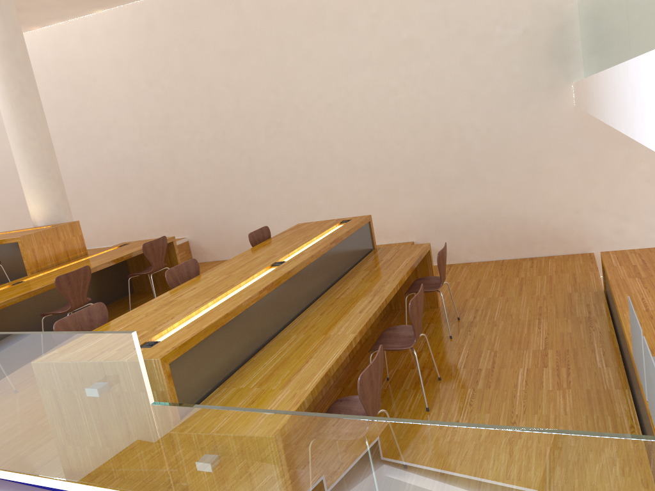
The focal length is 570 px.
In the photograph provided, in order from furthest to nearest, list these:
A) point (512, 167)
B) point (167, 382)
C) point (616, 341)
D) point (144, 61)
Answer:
point (144, 61)
point (512, 167)
point (616, 341)
point (167, 382)

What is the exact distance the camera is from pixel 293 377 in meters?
2.77

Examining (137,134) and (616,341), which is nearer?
(616,341)

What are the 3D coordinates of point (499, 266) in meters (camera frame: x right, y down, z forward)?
(1.87, 0.23, 6.15)

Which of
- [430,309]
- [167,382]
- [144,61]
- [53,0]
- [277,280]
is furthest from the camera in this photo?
[144,61]

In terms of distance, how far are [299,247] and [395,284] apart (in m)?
0.84

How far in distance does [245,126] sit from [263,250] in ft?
10.1

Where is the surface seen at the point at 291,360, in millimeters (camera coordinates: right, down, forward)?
(-187, 605, 2987)

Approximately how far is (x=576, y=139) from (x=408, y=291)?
2.70 m

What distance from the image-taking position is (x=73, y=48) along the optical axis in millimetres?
7767

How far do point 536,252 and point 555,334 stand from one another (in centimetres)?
224

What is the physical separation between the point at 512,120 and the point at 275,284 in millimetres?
3738

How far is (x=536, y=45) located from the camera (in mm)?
5737

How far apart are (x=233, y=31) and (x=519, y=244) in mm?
4198

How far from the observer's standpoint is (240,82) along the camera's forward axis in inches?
276

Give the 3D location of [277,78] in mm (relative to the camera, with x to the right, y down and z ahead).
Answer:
(-603, -2002, 6815)

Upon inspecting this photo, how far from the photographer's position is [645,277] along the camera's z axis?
401 centimetres

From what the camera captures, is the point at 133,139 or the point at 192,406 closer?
the point at 192,406

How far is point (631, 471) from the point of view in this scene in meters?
1.58

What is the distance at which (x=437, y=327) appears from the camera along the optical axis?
4734 millimetres

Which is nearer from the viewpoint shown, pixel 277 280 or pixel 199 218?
pixel 277 280

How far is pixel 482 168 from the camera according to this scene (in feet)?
20.4

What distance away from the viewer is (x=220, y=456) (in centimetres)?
226
